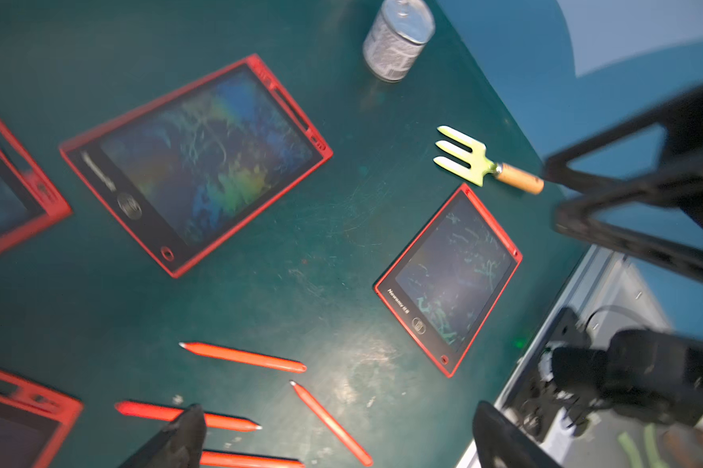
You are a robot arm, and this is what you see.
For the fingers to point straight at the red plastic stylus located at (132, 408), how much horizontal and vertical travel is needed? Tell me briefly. Approximately 169 millimeters to the left and 114 millimeters down.
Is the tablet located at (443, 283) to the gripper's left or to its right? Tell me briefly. Easy: right.
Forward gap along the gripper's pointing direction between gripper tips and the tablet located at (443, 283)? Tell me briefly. 237 millimeters more.
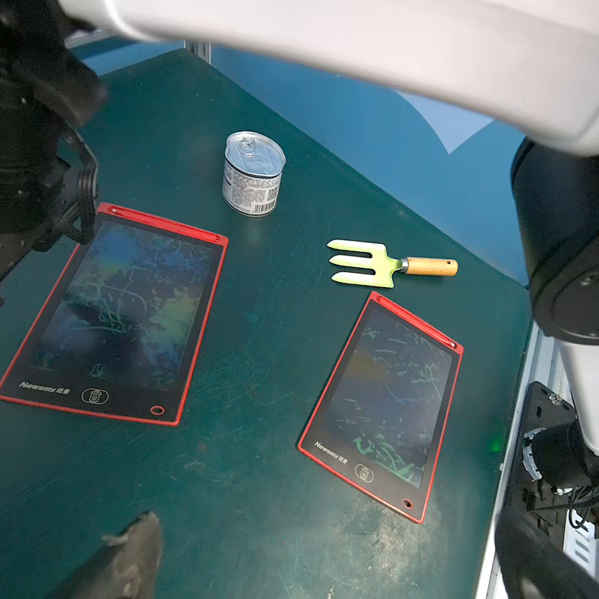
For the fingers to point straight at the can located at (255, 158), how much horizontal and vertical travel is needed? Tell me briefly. Approximately 86 millimeters to the left and 74 millimeters up.
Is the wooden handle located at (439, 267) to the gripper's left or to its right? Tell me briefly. Easy: right.
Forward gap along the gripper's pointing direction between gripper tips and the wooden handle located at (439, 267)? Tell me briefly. 402 millimeters more.
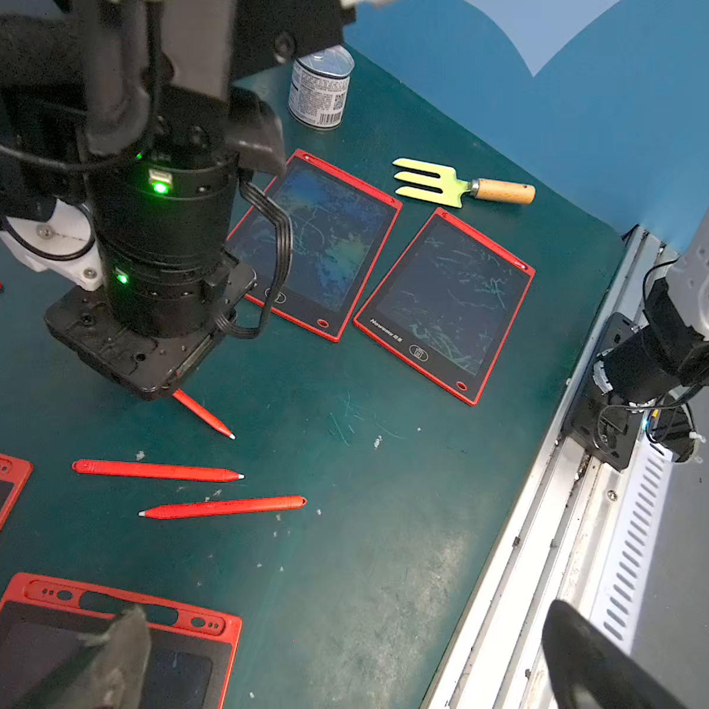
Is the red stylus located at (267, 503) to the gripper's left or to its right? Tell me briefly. Easy: left.
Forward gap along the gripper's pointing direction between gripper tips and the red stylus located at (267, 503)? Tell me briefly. 165 millimeters more.
